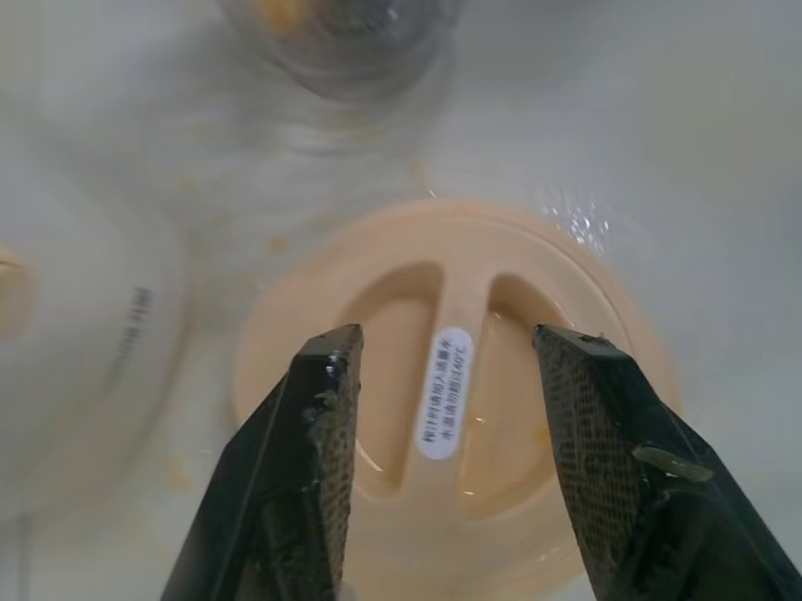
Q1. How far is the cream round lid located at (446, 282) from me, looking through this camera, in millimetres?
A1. ~148 millimetres

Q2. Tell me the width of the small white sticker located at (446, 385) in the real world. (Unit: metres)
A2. ~0.012 metres

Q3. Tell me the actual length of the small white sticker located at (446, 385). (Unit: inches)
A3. ~1.4 inches

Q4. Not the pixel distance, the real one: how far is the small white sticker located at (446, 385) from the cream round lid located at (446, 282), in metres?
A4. ~0.031 metres

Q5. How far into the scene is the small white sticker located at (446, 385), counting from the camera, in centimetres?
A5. ~13.7 centimetres

